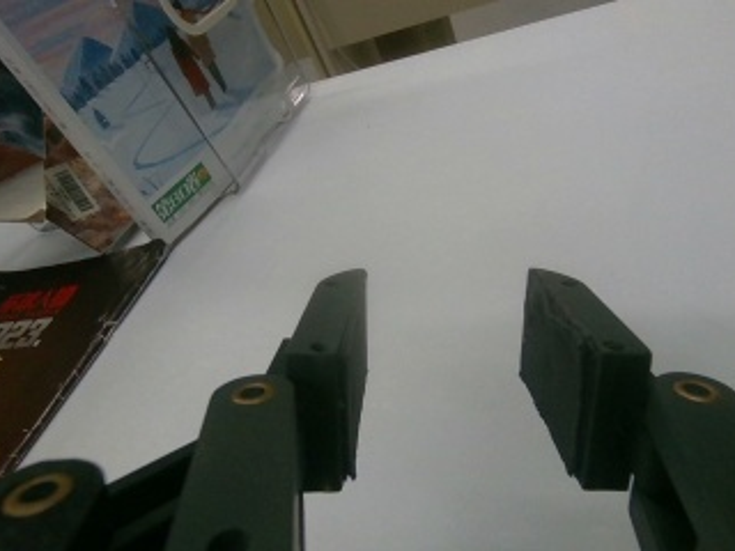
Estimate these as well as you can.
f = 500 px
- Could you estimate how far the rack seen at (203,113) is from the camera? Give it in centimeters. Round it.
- 34 centimeters
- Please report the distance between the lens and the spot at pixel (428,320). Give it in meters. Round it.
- 0.20 meters
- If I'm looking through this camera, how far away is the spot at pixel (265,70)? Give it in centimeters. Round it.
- 39 centimeters
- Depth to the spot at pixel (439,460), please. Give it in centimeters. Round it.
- 16 centimeters
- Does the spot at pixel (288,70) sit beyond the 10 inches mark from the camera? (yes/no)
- yes
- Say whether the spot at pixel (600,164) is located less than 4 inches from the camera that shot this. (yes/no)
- no
